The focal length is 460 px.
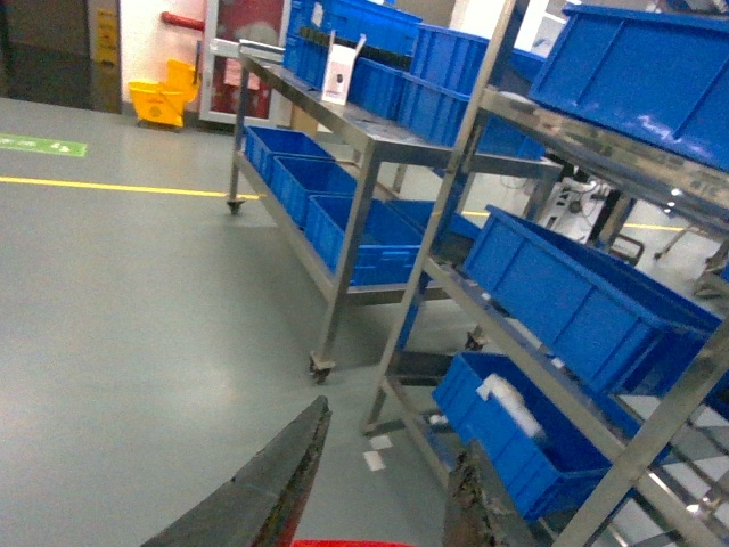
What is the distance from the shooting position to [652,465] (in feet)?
2.321

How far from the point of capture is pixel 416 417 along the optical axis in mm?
1244

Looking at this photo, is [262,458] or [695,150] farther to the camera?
[695,150]

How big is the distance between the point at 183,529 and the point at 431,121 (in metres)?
1.544

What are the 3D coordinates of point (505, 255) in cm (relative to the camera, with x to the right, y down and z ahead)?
(30.1, -6.4, 102.8)

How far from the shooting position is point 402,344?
131.4 centimetres

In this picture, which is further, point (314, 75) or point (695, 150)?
point (314, 75)

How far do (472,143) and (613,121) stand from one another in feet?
1.081

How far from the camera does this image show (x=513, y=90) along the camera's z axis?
1087mm

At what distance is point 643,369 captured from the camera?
0.831 m

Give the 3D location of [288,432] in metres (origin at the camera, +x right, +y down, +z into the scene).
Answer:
(-0.016, 0.028, 0.088)

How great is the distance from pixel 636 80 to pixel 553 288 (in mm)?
392

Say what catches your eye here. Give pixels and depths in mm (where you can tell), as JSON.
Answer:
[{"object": "shelf", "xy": [463, 171], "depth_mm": 1069}, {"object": "red block", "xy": [366, 543]}]

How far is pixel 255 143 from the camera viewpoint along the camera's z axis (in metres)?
2.286

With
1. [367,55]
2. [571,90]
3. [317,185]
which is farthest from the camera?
[317,185]

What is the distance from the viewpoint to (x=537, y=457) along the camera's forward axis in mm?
1023

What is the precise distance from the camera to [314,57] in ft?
6.290

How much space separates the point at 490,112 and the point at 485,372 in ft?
2.455
